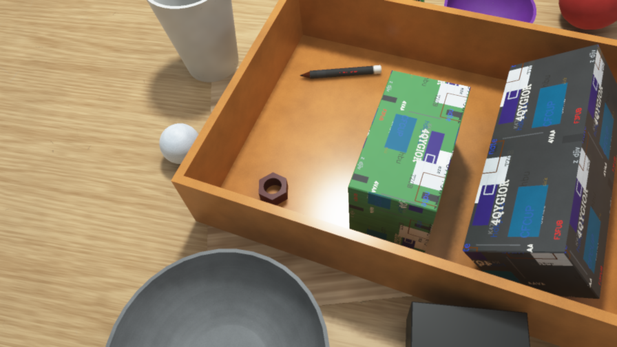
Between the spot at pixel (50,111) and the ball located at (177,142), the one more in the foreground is the ball located at (177,142).
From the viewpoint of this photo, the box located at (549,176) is 37.6 cm away.
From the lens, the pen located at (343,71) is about 54.8 cm away.
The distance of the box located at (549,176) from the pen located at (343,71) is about 24.8 cm.
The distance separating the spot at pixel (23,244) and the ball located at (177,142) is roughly 17.4 cm.
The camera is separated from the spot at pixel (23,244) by 48.5 cm.
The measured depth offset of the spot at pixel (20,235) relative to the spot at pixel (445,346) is 13.2 cm.
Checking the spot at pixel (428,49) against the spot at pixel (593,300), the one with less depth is the spot at pixel (593,300).
